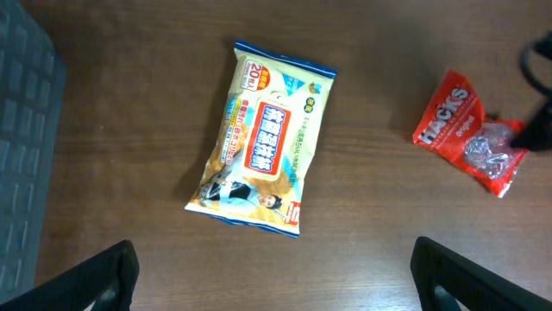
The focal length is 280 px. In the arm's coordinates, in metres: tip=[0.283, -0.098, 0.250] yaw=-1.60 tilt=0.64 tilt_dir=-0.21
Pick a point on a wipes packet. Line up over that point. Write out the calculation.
Wipes packet: at (247, 194)
Spot straight below the gripper: (249, 219)
Gap right in the picture ≈ -0.002 m
Gap up in the picture ≈ 0.028 m
Picture right, in the arm's axes = (cos(yaw), sin(yaw)) = (cos(-1.60), sin(-1.60)) = (-0.029, -1.000)
Picture up, in the arm's axes = (-sin(yaw), cos(yaw)) = (1.000, -0.029)
Move = gap right × picture right + gap up × picture up = -0.002 × (-0.029, -1.000) + 0.028 × (1.000, -0.029) = (0.028, 0.001) m
Goal = tip + move = (0.283, -0.098) + (0.028, 0.001) = (0.311, -0.097) m
Length of the move = √(0.028² + 0.001²) = 0.028 m
Lined up before moving (within 0.02 m)? 0.028 ≥ 0.02, so no
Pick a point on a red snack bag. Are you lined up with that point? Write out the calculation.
Red snack bag: at (468, 138)
Spot straight below the gripper: (249, 219)
Gap right in the picture ≈ 0.292 m
Gap up in the picture ≈ 0.107 m
Picture right, in the arm's axes = (cos(yaw), sin(yaw)) = (cos(-1.60), sin(-1.60)) = (-0.029, -1.000)
Picture up, in the arm's axes = (-sin(yaw), cos(yaw)) = (1.000, -0.029)
Move = gap right × picture right + gap up × picture up = 0.292 × (-0.029, -1.000) + 0.107 × (1.000, -0.029) = (0.099, -0.295) m
Goal = tip + move = (0.283, -0.098) + (0.099, -0.295) = (0.382, -0.393) m
Length of the move = √(0.099² + (-0.295)²) = 0.311 m
Lined up (within 0.02 m)? 0.311 ≥ 0.02, so no
